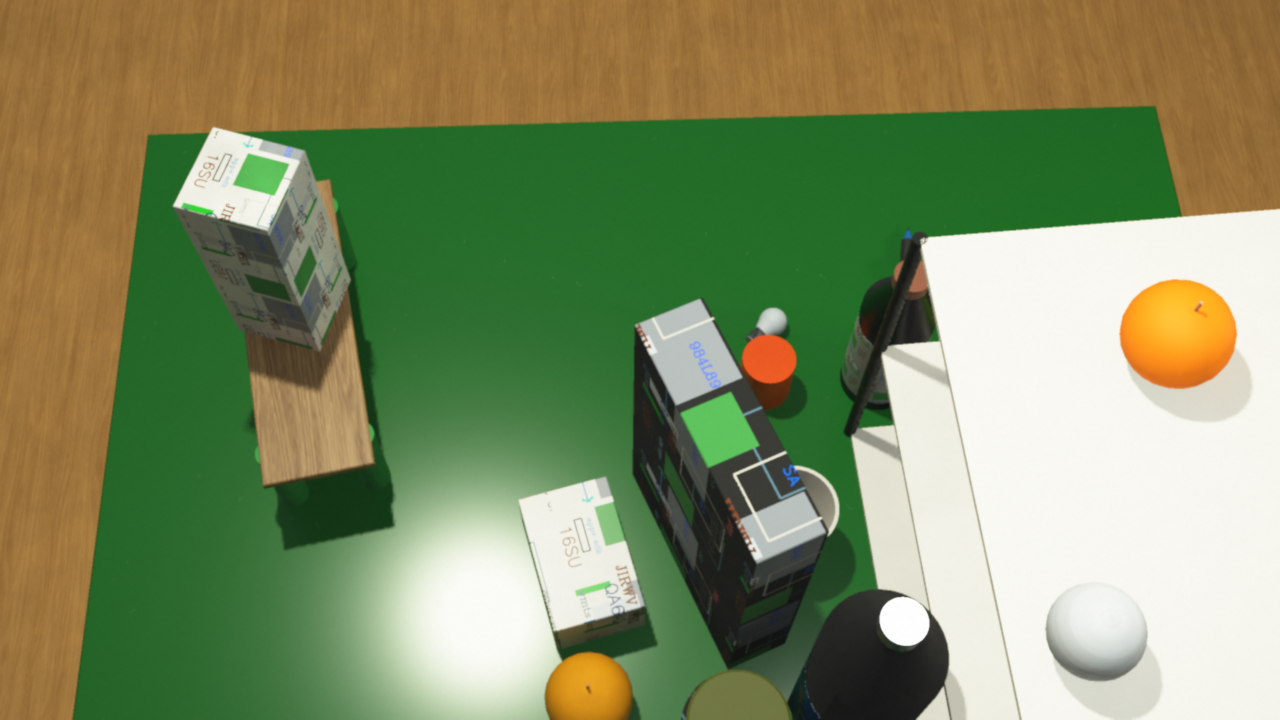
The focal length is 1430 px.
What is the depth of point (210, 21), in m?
2.24
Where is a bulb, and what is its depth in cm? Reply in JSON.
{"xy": [769, 324], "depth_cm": 130.0}
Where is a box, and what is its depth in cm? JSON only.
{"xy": [720, 484], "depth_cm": 94.9}
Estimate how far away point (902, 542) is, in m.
1.23
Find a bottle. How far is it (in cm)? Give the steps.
Location: (873, 661)
Opposite edges: (809, 654), (948, 654)
Size in pixels = 948 − 809 = 139 px
Real size ≈ 9.2 cm
Depth = focal length × real size / size in pixels = 1430 × 9.2 / 139 = 94.6 cm
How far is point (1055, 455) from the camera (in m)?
0.91
